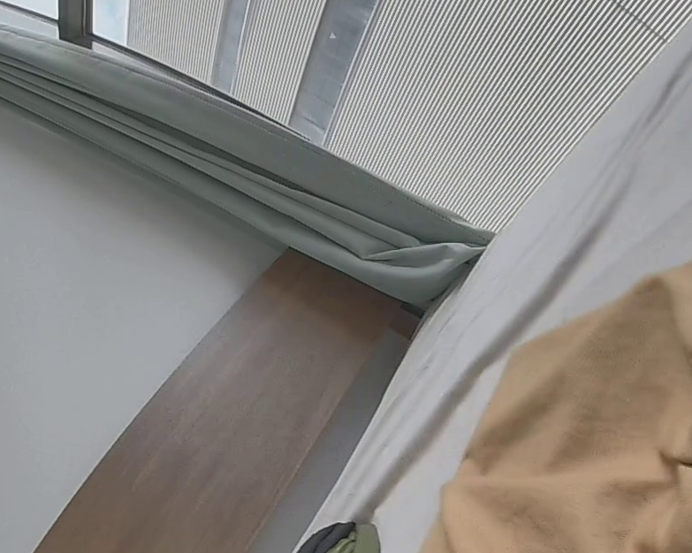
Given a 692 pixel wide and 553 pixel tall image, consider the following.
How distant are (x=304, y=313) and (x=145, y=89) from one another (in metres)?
0.821

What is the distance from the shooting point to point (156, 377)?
1088mm

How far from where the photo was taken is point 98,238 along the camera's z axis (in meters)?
1.338

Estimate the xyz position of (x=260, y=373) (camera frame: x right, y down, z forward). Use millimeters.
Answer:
(-219, 236, 1135)

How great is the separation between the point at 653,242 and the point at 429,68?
90.9 cm

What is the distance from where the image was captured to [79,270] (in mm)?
1248

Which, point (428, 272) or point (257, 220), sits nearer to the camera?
point (428, 272)

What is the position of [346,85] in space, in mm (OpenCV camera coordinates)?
(-4, -487, 1186)

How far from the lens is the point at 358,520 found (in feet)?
1.682

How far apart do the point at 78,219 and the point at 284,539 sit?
1.143 metres

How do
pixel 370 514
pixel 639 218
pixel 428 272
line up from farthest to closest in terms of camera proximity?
pixel 428 272 > pixel 370 514 > pixel 639 218

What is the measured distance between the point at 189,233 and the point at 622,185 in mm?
1253

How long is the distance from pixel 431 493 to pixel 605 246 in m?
0.267

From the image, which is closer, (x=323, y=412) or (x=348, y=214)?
(x=323, y=412)

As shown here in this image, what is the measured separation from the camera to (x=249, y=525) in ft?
2.854

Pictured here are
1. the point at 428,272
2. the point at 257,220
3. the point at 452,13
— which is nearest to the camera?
the point at 452,13

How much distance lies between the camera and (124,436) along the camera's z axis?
0.945 m

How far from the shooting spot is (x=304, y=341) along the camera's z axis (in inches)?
48.65

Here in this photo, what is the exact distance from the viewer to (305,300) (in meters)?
1.328

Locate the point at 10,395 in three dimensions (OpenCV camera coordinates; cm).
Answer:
(-82.7, 23.1, 96.3)

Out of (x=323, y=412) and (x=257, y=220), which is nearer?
(x=323, y=412)

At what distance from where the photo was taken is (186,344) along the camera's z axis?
117.1cm

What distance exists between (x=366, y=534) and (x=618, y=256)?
0.364 meters
